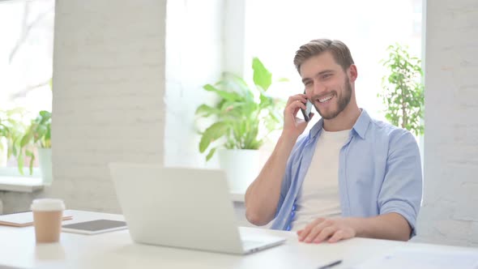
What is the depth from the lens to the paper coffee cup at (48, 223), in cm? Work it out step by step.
Edges: (47, 198), (47, 243)
Physical size across the line of sight ≈ 11.2 cm
Apparent size = 243 - 198 = 45 px
Focal length ≈ 600 px
Distance from the camera = focal length * physical size / apparent size = 600 * 11.2 / 45 = 149.3 cm
